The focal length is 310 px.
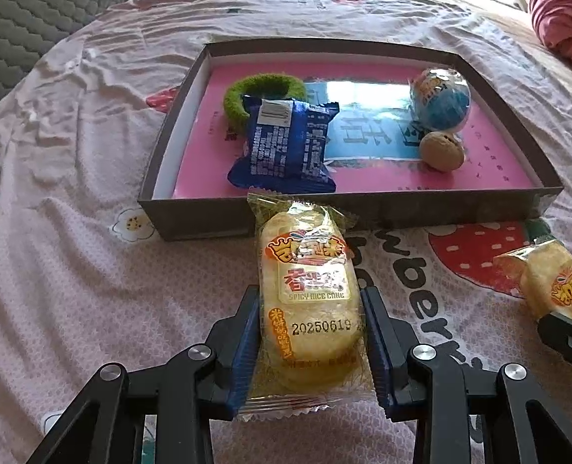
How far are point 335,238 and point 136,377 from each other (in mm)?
96

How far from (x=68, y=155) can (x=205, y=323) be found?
0.714 ft

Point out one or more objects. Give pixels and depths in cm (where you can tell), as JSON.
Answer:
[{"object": "dark tray", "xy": [201, 222], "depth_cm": 17.2}, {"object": "walnut", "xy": [442, 152], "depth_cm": 19.3}, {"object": "green ring", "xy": [266, 87]}, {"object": "blue snack bag", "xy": [285, 145], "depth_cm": 19.0}, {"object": "blue-and-white ball", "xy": [439, 100], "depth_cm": 20.3}]

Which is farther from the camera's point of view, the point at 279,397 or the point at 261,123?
the point at 261,123

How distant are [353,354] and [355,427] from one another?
4.8 cm

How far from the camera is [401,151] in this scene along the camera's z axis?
0.22 metres

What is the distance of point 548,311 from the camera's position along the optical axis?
111mm

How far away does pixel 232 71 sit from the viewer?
295mm

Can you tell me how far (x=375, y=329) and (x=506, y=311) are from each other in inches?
4.45

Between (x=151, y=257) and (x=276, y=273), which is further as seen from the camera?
(x=151, y=257)

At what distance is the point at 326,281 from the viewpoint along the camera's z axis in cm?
11.5

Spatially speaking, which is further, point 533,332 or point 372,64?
point 372,64

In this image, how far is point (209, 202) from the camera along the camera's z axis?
161 mm

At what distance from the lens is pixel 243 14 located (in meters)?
0.41

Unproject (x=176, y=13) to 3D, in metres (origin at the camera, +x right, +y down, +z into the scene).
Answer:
(-0.216, -0.398, 0.437)

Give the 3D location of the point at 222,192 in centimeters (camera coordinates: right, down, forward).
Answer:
(-4.3, -2.6, 20.2)

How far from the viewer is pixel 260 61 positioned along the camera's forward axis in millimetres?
304

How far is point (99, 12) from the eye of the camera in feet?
1.99
